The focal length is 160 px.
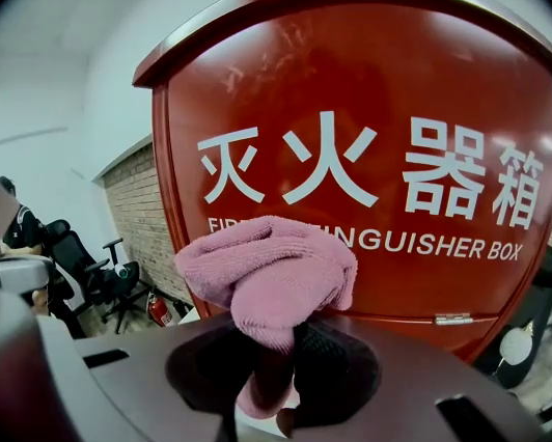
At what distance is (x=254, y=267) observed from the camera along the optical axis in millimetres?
77

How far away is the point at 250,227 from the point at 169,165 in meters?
0.088

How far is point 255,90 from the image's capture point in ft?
0.226

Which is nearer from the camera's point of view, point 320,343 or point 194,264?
point 320,343

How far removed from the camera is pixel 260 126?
7.4cm

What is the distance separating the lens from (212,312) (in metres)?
0.153

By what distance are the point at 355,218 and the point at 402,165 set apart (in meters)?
0.033

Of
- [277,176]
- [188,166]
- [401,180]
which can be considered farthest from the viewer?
[188,166]

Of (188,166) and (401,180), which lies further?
(188,166)

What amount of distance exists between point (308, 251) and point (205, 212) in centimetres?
7.6

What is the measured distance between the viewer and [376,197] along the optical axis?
2.57 inches

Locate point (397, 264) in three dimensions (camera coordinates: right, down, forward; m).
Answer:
(0.066, 0.023, 0.070)

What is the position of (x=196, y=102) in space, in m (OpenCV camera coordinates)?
(-0.051, -0.078, 0.083)

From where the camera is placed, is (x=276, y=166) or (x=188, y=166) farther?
(x=188, y=166)

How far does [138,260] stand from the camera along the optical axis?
1.366 m

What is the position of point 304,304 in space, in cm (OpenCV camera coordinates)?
(1.4, 4.0, 6.9)

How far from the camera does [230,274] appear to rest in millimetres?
77

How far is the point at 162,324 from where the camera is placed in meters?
0.867

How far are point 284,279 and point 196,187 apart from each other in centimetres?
8.7

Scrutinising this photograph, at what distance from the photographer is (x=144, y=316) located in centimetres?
105.9

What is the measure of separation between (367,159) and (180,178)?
0.124 meters

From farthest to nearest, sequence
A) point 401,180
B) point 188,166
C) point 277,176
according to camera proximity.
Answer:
point 188,166 > point 277,176 > point 401,180

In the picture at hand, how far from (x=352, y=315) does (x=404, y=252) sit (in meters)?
0.060
